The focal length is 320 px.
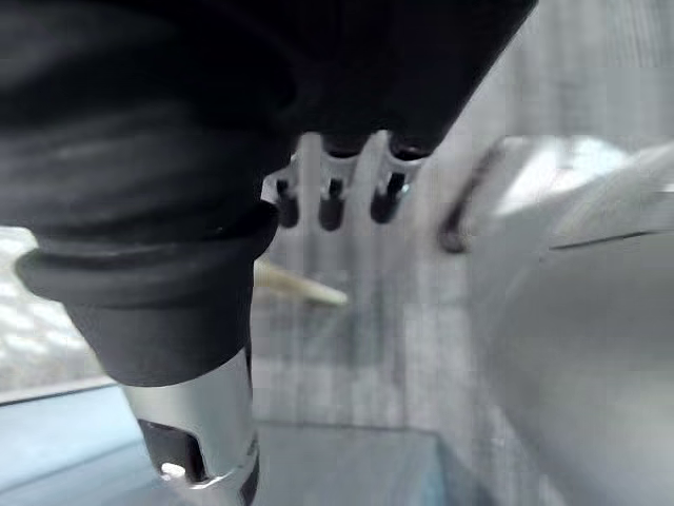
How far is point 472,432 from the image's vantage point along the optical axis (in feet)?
1.678

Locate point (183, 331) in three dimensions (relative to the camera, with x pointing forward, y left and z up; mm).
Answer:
(61, 28, -13)

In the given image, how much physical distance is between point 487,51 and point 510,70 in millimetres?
620

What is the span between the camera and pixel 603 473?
0.137 m

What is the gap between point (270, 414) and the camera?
24.82 inches

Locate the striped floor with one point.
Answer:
(368, 316)

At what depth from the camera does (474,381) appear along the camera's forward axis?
517 millimetres

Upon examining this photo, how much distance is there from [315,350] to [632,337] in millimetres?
520

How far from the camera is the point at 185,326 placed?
6.1 cm

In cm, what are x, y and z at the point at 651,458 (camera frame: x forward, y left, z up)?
(11.8, -12.3, -7.4)

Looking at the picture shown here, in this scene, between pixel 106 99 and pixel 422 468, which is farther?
pixel 422 468

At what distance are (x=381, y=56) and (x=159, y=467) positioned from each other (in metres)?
0.106

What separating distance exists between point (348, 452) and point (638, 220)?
0.430 meters

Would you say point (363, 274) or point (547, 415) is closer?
point (547, 415)

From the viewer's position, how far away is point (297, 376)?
62.0cm

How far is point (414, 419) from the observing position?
540 millimetres

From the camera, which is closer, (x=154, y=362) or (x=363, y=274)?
(x=154, y=362)

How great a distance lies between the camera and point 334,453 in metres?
0.446
